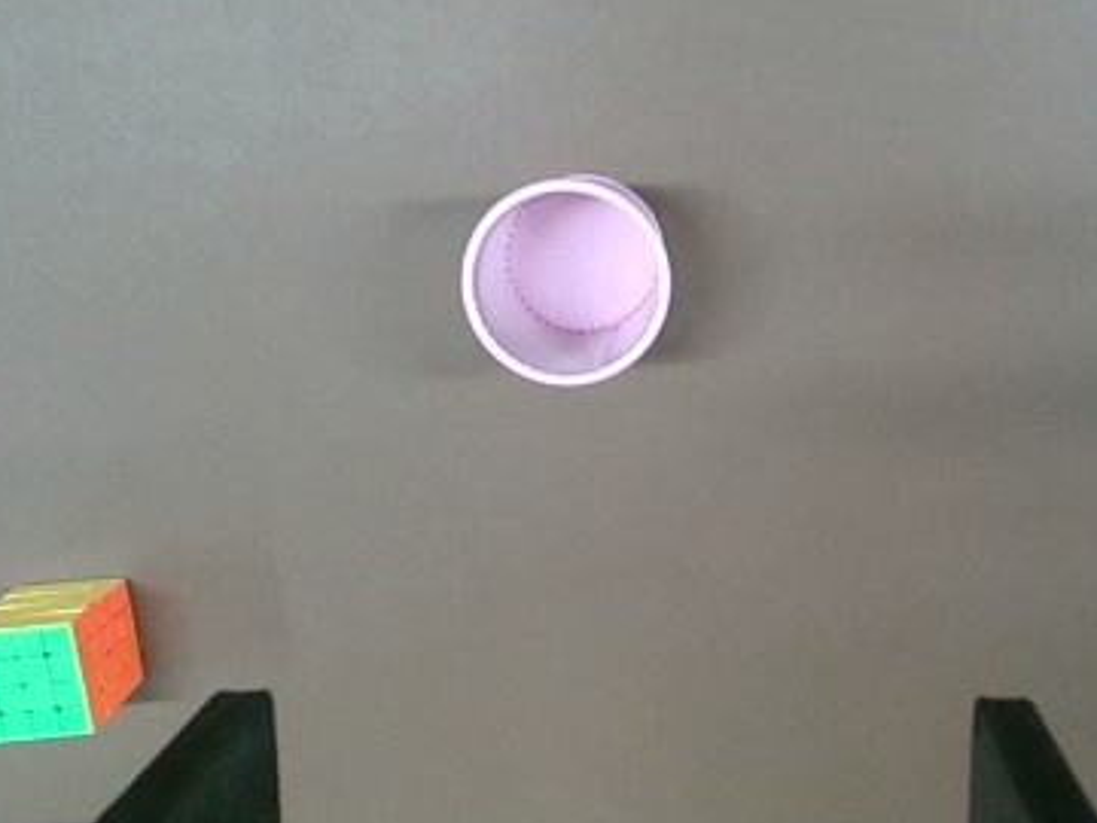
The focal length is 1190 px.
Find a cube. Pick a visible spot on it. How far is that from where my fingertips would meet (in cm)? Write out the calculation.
Where the fingertips would meet: pixel (626, 770), depth ≈ 16.4 cm
Cube: pixel (53, 662), depth ≈ 57.5 cm
Ahead = object depth − fingertip depth = 57.5 − 16.4 = 41.1 cm
Right of the fingertips ≈ -30.8 cm
Down from the fingertips ≈ 10.4 cm
Straight-line distance = √(ahead² + right² + down²) = √(41.1² + (-30.8)² + 10.4²) = 52.4 cm
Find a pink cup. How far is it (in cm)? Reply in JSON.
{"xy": [565, 266], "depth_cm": 59.0}
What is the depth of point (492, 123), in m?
0.591
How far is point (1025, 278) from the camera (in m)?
0.610
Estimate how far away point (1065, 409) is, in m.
0.623
